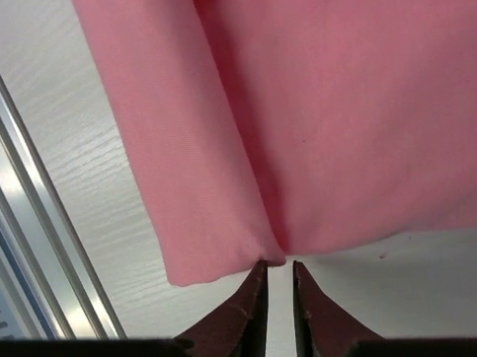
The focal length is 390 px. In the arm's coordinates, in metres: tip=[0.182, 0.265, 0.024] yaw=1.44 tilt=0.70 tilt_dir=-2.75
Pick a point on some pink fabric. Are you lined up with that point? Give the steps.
Pink fabric: pixel (299, 116)
Where the gripper would land if lowered vertically: (285, 266)
Error right in the picture ≈ 0.003 m
Error up in the picture ≈ 0.058 m
Picture right, in the arm's axes = (cos(yaw), sin(yaw)) = (cos(1.44), sin(1.44)) = (0.130, 0.991)
Picture up, in the arm's axes = (-sin(yaw), cos(yaw)) = (-0.991, 0.130)
Move = error right × picture right + error up × picture up = 0.003 × (0.130, 0.991) + 0.058 × (-0.991, 0.130) = (-0.057, 0.011) m
New position = tip + move = (0.182, 0.265) + (-0.057, 0.011) = (0.125, 0.276) m
Length of the move = √((-0.057)² + 0.011²) = 0.058 m
Lined up (within 0.02 m)? 0.058 ≥ 0.02, so no
